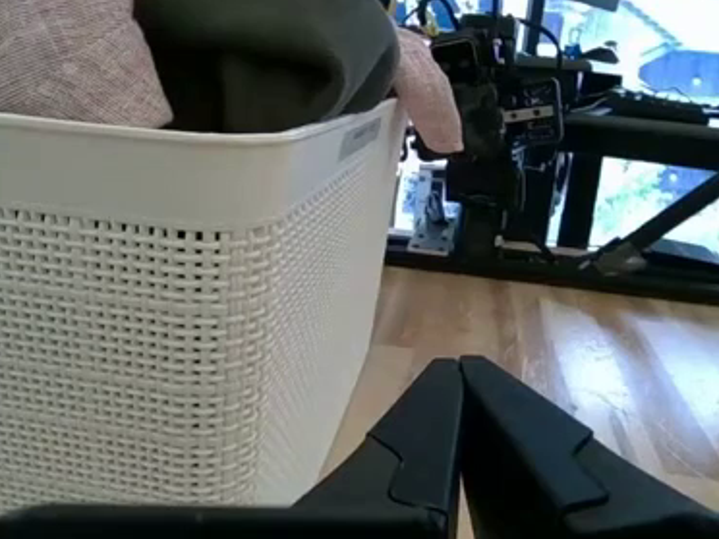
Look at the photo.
As far as I can tell, point (679,387) is 55 cm from the camera.
The extra depth of point (304,373) over point (263,113) is 5 cm.
Taking depth into account, point (263,113) and point (304,373) are 11 cm apart.
Straight-line distance, point (51,466) to point (47,198): 10 cm.
